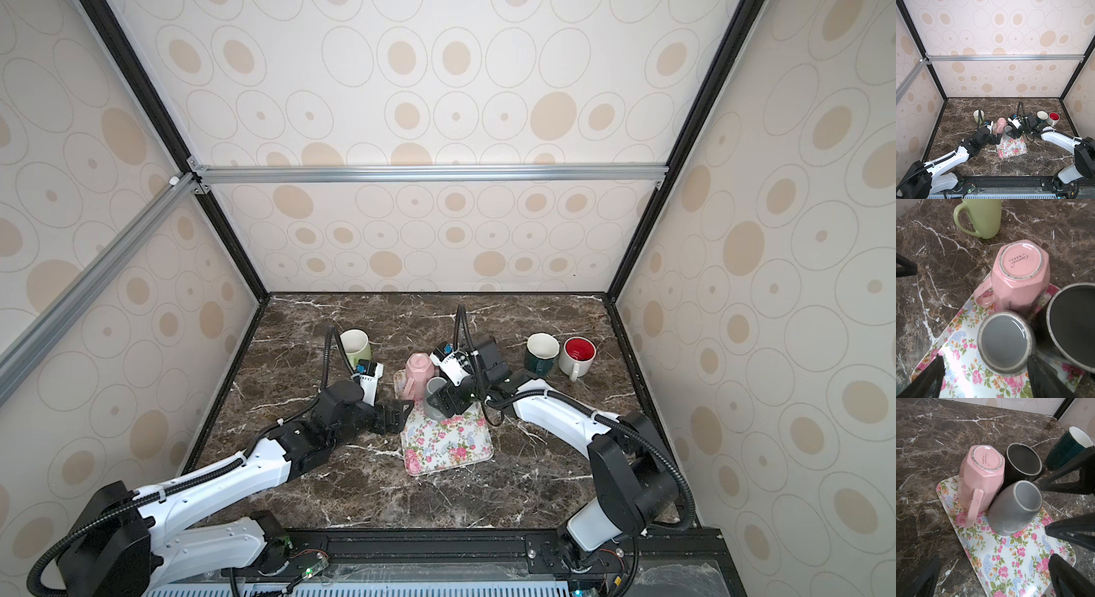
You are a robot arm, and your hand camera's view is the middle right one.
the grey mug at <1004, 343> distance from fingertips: 1.1 inches
